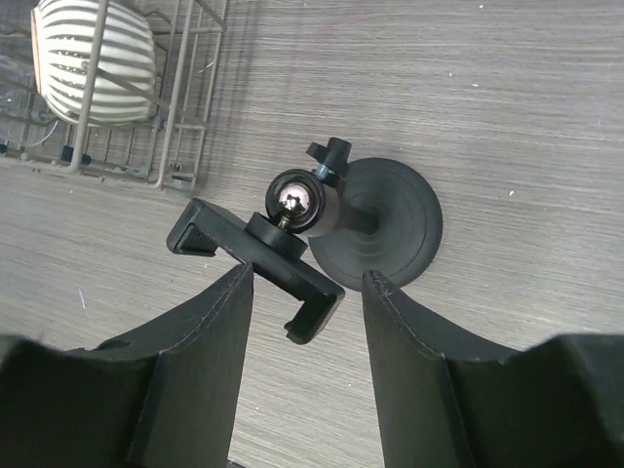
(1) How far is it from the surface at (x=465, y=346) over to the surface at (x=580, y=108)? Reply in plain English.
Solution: Around 11.3in, point to point.
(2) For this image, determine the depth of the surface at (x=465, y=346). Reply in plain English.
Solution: I'd estimate 2.9in.
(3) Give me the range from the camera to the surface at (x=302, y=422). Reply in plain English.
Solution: Depth: 13.3in.
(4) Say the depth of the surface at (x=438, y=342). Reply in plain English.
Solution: The surface at (x=438, y=342) sits about 3.1in away.
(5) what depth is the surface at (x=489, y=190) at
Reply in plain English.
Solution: The camera is 11.7in from the surface at (x=489, y=190).
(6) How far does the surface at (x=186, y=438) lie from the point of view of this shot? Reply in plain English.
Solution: Approximately 2.9in.
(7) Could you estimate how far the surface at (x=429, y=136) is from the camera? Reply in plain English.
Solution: That's 12.3in.
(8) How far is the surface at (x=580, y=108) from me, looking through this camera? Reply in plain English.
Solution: Maybe 11.0in.
